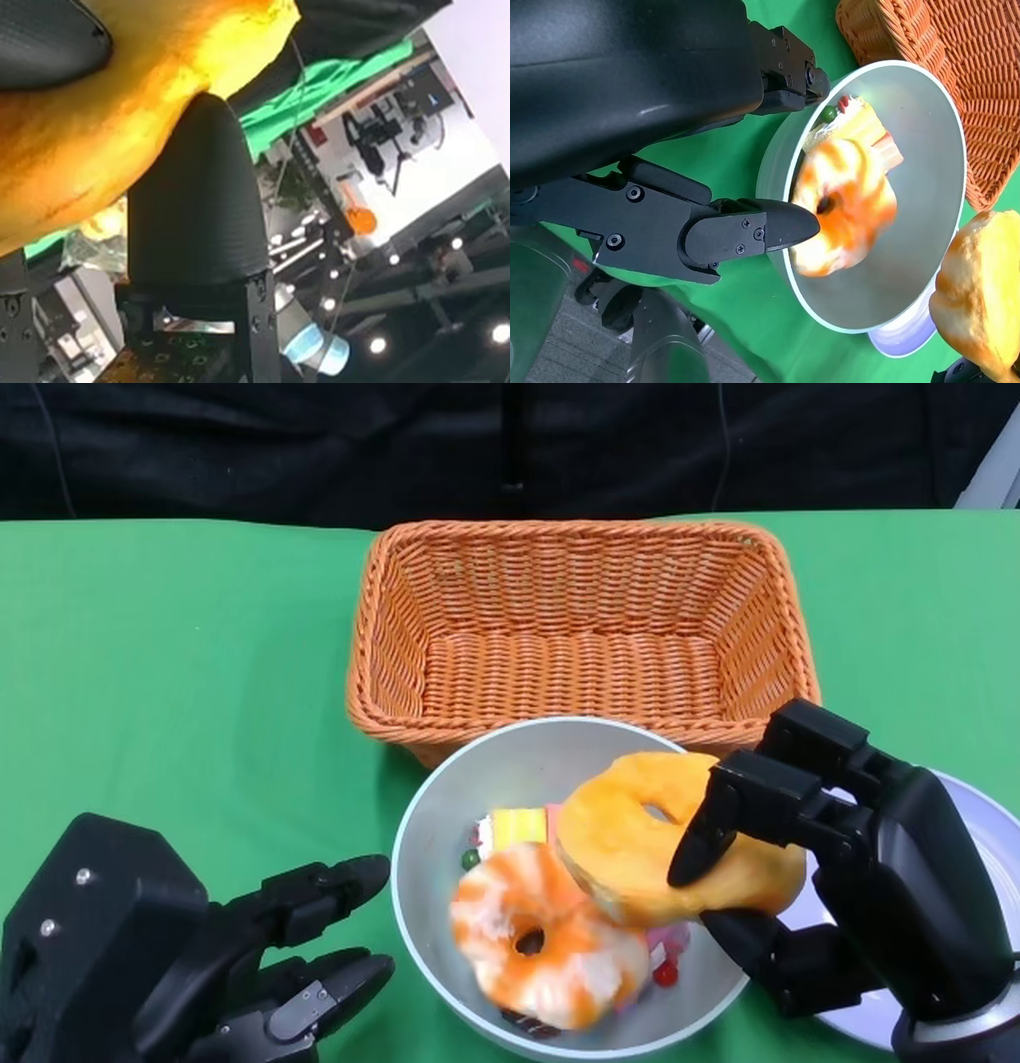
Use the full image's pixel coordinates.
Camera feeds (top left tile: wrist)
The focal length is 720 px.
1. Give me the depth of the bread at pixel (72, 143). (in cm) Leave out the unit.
9
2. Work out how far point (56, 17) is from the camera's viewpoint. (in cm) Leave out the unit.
9
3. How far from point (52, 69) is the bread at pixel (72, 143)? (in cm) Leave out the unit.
1
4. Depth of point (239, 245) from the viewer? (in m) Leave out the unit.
0.11
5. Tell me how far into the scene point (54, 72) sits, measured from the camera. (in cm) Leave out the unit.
9
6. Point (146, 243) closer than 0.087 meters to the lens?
No.
